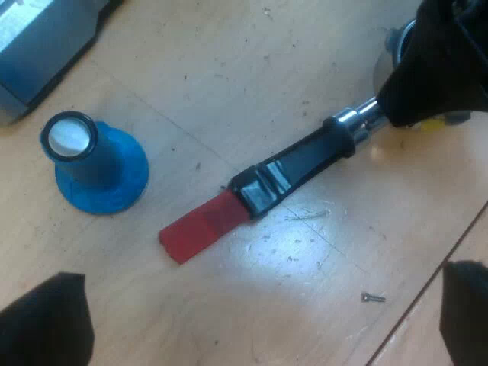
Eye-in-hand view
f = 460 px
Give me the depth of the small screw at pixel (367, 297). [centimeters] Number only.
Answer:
26.7
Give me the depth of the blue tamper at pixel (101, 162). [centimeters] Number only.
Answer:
21.9
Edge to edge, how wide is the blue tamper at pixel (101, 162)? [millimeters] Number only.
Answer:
47
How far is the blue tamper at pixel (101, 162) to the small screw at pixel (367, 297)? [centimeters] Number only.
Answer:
16.3
